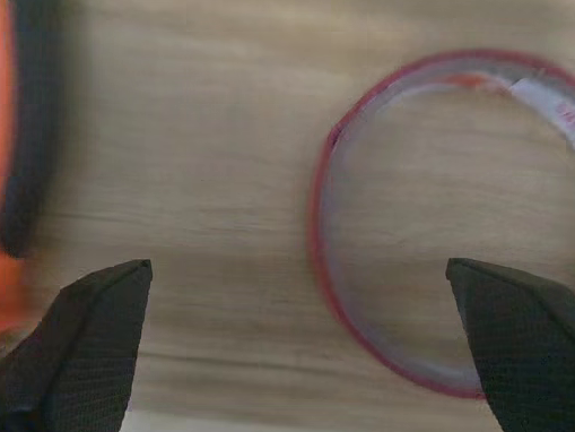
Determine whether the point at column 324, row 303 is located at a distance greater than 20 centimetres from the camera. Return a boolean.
False

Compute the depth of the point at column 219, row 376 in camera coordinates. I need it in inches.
4.7 inches or so.

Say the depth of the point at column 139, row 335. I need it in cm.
It's 9.1 centimetres away.

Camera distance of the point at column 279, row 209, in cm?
Its depth is about 12.6 centimetres.

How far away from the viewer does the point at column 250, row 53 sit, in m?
Depth: 0.130 metres.

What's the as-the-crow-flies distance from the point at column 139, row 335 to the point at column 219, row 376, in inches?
It comes to 1.5 inches.

